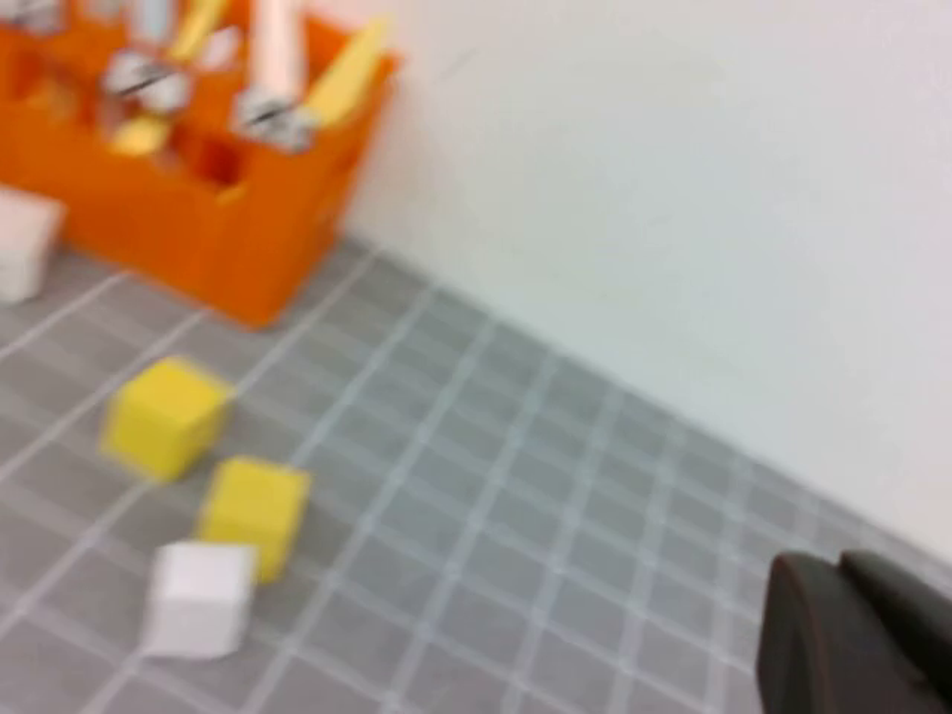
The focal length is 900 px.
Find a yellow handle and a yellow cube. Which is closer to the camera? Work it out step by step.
Yellow handle: pixel (338, 89), depth ≈ 48.1 cm
Yellow cube: pixel (167, 415), depth ≈ 40.1 cm
Comparison: 40.1 < 48.1
Closer to the camera: yellow cube
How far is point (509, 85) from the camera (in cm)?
55.5
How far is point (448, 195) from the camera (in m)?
0.603
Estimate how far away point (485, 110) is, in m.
0.567
